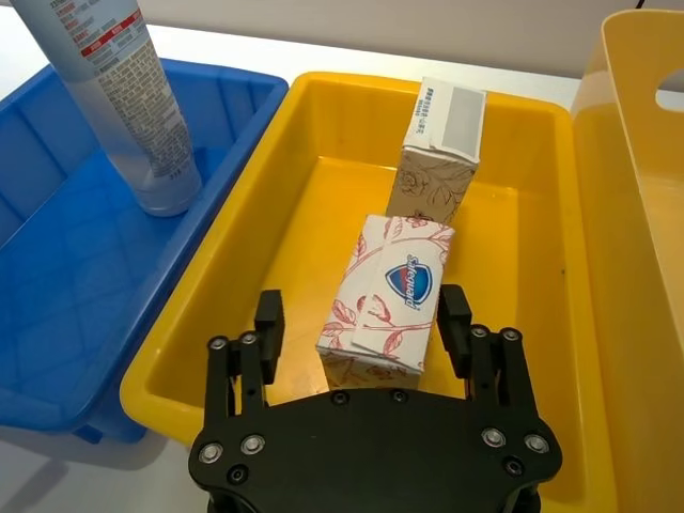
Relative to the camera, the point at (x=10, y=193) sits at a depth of 0.285 m.
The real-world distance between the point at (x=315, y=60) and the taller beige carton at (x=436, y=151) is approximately 0.297 m.
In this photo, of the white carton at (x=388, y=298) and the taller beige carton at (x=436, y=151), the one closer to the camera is the white carton.
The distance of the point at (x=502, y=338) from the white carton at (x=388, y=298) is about 0.043 m.
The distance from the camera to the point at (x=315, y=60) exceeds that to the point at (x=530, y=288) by 0.185 m.
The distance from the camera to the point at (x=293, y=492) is 0.095 m.
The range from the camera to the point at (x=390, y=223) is 0.166 m.
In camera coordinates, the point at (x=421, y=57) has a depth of 0.444 m.
